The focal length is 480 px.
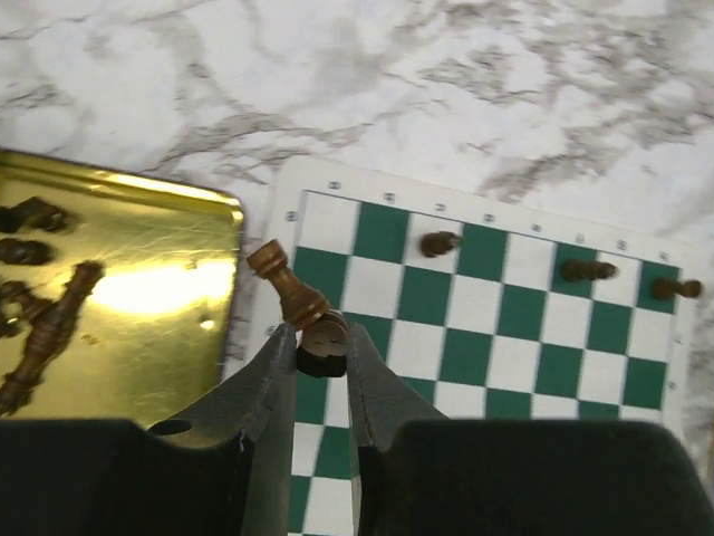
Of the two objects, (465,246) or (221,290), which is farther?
(465,246)

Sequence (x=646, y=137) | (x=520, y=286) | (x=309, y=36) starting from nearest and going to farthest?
1. (x=309, y=36)
2. (x=520, y=286)
3. (x=646, y=137)

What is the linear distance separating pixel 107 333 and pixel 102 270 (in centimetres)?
3.8

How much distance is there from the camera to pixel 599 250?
36.2 cm

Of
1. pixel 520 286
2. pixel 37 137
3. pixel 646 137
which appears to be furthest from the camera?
pixel 646 137

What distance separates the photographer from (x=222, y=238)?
30.2 centimetres

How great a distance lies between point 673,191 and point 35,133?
450 millimetres

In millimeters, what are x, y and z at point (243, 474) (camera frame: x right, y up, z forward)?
(-14, -26, 60)

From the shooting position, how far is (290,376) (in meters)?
0.117

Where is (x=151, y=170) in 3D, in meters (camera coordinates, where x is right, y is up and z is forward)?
(-0.127, 0.060, 0.295)

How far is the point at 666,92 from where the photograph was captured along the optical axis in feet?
1.252

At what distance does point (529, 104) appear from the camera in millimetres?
355

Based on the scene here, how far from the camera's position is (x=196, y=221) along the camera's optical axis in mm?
298

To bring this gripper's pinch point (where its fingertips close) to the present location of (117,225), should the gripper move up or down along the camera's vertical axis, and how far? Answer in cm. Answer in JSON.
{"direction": "up", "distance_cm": 4.7}

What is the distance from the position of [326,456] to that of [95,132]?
249 mm

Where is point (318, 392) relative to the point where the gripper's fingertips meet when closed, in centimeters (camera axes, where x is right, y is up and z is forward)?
(-1.4, -6.0, 16.3)

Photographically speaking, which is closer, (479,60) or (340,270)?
(340,270)

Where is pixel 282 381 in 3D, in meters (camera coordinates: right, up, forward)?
(-0.016, -0.025, 0.104)

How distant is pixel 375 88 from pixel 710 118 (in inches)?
10.89

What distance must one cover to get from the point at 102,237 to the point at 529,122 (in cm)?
30.0

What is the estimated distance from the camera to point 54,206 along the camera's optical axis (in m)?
0.259

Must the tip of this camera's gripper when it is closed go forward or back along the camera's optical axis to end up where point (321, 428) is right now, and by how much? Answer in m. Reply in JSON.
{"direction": "forward", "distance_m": 0.162}

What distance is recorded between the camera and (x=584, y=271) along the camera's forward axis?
13.18 inches

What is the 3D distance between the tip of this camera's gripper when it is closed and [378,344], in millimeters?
178

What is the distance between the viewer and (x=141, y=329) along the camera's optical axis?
0.290m

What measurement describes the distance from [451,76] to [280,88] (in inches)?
4.75
